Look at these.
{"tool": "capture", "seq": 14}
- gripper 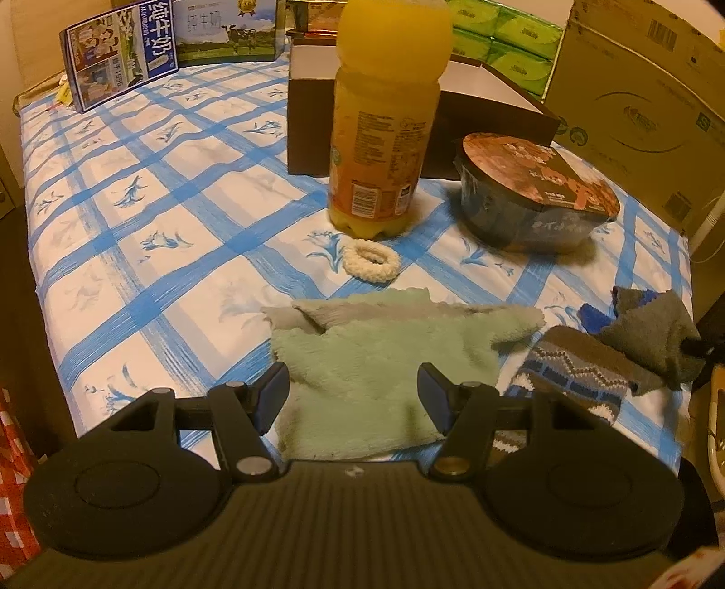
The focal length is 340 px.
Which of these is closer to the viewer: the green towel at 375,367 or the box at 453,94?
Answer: green towel
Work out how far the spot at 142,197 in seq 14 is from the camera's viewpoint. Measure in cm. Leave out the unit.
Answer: 33.2
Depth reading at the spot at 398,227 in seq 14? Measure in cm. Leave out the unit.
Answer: 32.9
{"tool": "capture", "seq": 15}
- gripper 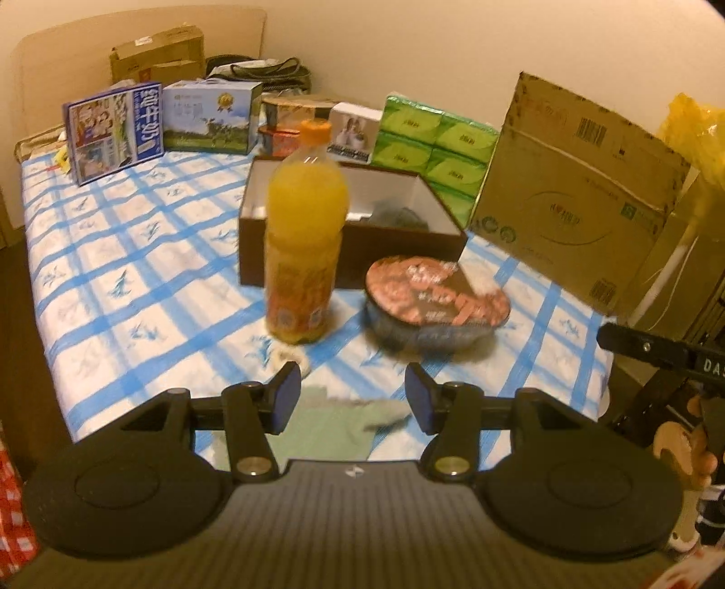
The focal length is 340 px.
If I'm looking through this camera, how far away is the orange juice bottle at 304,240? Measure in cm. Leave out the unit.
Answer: 33.8
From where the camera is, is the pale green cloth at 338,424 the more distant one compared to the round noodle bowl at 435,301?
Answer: nope
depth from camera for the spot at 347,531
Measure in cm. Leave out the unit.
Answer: 4.4
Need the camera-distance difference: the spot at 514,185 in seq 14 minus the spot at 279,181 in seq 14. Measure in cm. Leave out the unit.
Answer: -10.1
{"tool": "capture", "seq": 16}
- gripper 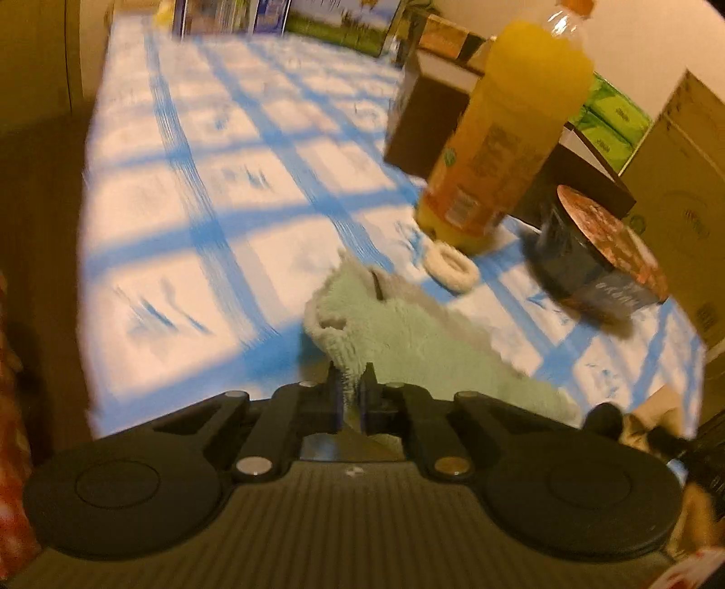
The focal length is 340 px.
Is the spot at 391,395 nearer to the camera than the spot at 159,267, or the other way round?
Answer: spot at 391,395
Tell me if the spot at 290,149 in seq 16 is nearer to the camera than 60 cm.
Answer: yep
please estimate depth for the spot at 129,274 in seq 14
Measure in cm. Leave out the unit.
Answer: 26.4
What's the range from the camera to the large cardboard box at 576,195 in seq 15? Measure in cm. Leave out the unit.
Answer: 55.7
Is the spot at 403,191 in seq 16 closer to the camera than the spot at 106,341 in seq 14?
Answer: nope
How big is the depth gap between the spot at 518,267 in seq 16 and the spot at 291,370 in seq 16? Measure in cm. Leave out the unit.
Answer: 13.8
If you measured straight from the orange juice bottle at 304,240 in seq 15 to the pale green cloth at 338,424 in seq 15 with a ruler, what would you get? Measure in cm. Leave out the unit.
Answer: 19.5
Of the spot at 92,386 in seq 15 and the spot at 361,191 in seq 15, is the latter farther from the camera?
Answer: yep
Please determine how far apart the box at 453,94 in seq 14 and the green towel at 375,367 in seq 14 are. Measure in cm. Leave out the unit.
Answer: 29.2
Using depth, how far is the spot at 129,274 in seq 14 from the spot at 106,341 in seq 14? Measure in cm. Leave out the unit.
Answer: 7.1
